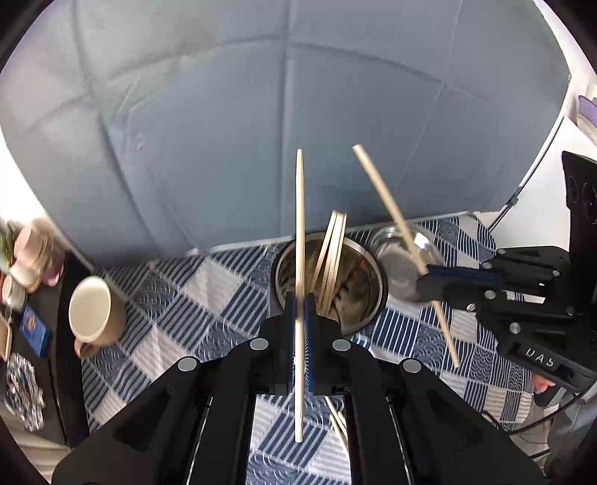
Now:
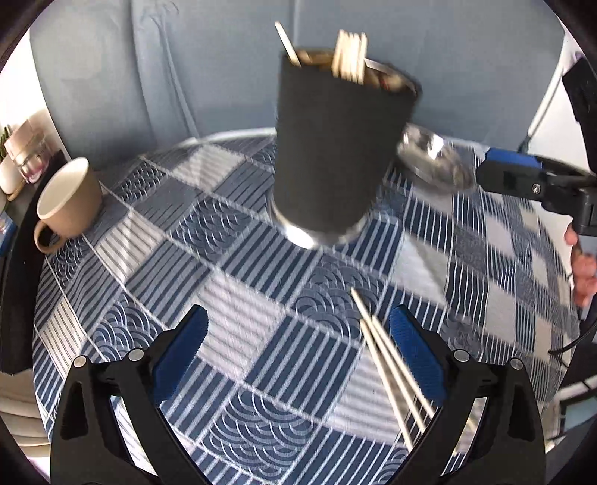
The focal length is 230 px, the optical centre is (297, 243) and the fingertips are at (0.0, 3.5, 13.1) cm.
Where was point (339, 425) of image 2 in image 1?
[315, 471]
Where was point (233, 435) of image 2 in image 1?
[251, 477]
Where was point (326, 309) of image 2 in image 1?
[307, 408]
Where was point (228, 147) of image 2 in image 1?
[228, 264]
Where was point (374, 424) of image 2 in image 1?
[337, 471]
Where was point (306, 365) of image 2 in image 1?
[294, 441]
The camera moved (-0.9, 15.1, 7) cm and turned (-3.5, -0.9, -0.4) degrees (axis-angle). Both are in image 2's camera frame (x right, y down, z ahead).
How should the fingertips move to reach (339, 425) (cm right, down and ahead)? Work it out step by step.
In image 1: (315, 471)
Lens distortion: significant, but it mostly cancels in the depth
With the camera's turn undone = (315, 471) rotated by (3.5, 0.9, 0.4) degrees = (316, 445)
Shift in x = 316 - 339 = -23 px
Pixels from centre = 316 - 297 = 19 px
Depth = (focal length * move right - pixels from centre * move ahead) / shift = (230 * (-0.9) - 19 * 7) / (-23) = (-207 - 133) / (-23) = -340 / (-23) = 14.8 cm
Right of the camera ≈ 3.6 cm
Down from the camera ≈ 15.5 cm
From the fingertips = (right, down, depth) - fingertips = (3.6, 15.5, 14.8) - (0.0, 3.5, 13.1) = (3.6, 12.0, 1.7) cm
Between the fingers? no
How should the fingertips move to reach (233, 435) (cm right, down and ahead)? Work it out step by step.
In image 1: (251, 477)
Lens distortion: too large to triangulate
Depth by eye ≈ 12.8 cm
Right of the camera ≈ -5.1 cm
Down from the camera ≈ 15.2 cm
From the fingertips = (right, down, depth) - fingertips = (-5.1, 15.2, 12.8) - (0.0, 3.5, 13.1) = (-5.1, 11.7, -0.3) cm
Between the fingers? no
